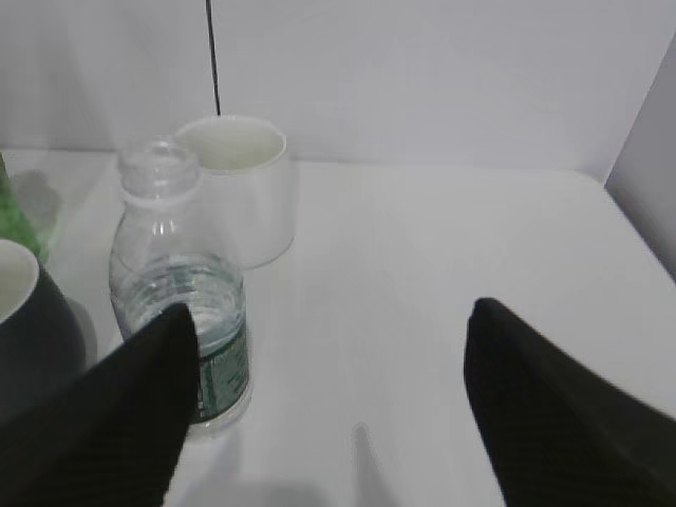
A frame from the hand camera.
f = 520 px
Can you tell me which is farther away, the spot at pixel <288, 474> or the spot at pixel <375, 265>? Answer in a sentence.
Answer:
Comparing how far the spot at pixel <288, 474> and the spot at pixel <375, 265> are from the camera, the farther is the spot at pixel <375, 265>.
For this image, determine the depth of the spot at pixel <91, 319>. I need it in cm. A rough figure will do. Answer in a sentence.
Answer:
The z-distance from the camera to the spot at pixel <91, 319> is 34 centimeters.
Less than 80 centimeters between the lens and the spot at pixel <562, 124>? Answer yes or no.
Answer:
yes
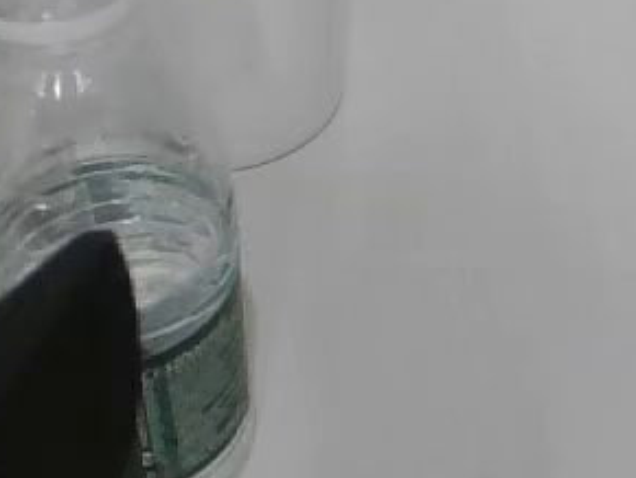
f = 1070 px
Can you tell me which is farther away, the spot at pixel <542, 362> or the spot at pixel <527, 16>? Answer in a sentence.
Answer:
Comparing how far the spot at pixel <542, 362> and the spot at pixel <527, 16> are from the camera, the farther is the spot at pixel <527, 16>.
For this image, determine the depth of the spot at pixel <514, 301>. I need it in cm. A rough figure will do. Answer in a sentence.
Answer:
The z-distance from the camera to the spot at pixel <514, 301> is 34 centimeters.
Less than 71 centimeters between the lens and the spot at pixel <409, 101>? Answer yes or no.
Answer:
yes
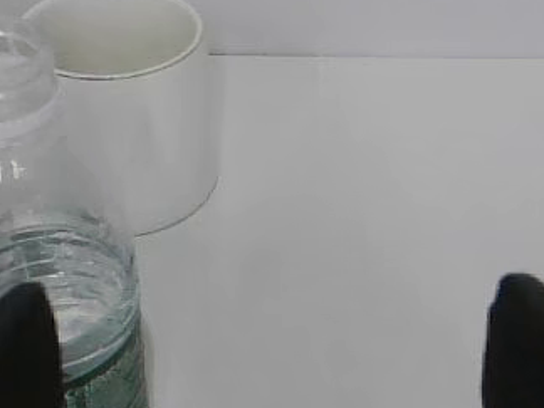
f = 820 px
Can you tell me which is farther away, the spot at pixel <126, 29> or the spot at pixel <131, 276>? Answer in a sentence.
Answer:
Comparing how far the spot at pixel <126, 29> and the spot at pixel <131, 276> are from the camera, the farther is the spot at pixel <126, 29>.
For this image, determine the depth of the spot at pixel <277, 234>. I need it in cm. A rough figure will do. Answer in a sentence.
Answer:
The z-distance from the camera to the spot at pixel <277, 234> is 38 centimeters.
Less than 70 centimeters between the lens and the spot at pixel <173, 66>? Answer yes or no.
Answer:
yes
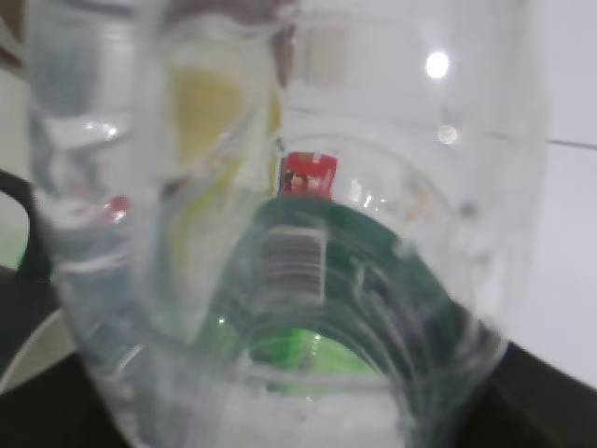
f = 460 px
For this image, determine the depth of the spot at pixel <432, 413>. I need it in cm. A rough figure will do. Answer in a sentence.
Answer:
The z-distance from the camera to the spot at pixel <432, 413> is 9 centimeters.
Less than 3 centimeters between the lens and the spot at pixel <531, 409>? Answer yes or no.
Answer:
no
